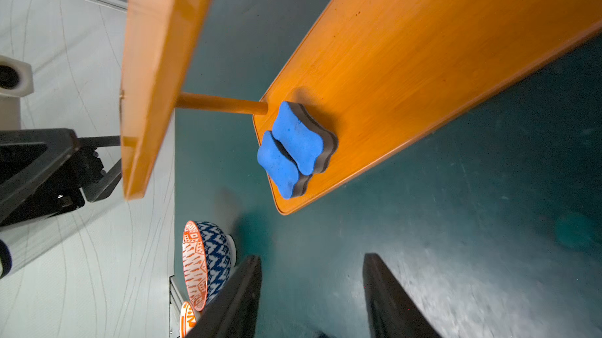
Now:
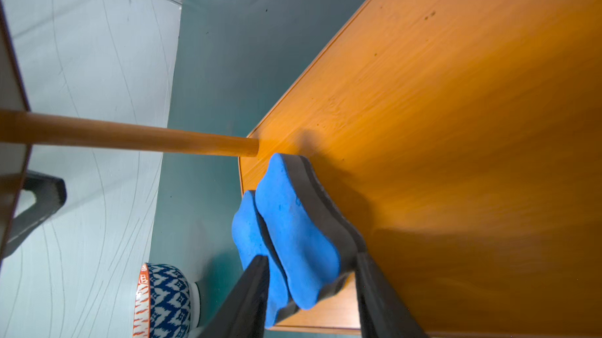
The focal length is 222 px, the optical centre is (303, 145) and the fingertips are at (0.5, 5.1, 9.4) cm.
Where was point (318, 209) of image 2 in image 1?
[310, 124]
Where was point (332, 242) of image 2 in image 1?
[319, 134]
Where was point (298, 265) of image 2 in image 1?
[302, 154]
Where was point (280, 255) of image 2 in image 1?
[292, 155]
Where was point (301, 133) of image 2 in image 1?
[296, 90]
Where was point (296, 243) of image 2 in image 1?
[300, 144]
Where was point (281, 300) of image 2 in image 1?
[295, 179]
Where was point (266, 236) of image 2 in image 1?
[282, 149]
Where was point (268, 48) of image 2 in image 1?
[264, 41]
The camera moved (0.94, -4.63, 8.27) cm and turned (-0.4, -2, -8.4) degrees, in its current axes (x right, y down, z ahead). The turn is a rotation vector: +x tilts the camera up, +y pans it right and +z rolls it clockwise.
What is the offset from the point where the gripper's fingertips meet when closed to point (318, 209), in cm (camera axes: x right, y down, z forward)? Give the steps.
In image 1: (310, 124)
Lens distortion: small, but non-square pixels can throw off triangulation
Estimated depth ≈ 10.8 cm
Right of the camera ≈ 0.7 cm
Down from the camera ≈ 2.9 cm
Offset = (right, down, depth) - fingertips = (0.7, 2.9, 10.8) - (0.5, 5.1, 9.4) = (0.2, -2.2, 1.4) cm
Between the fingers? no
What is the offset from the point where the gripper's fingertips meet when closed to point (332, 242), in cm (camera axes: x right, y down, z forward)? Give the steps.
In image 1: (319, 134)
Lens distortion: small
Without the rotation = (319, 134) rotated by (0.4, 2, 8.4) degrees = (328, 135)
Shift in y = 135 - 242 = -107 px
Pixels from centre = 135 - 145 = -10 px
Depth = (focal length * move down - pixels from centre * move ahead) / shift = (222 * (-4.63) - (-10) * 8.27) / (-107) = (-1027.86 - (-82.7)) / (-107) = -945.16 / (-107) = 8.8 cm
Right of the camera ≈ 1.2 cm
Down from the camera ≈ 3.6 cm
Offset = (right, down, depth) - fingertips = (1.2, 3.6, 8.8) - (0.5, 5.1, 9.4) = (0.7, -1.5, -0.6) cm
Between the fingers? maybe
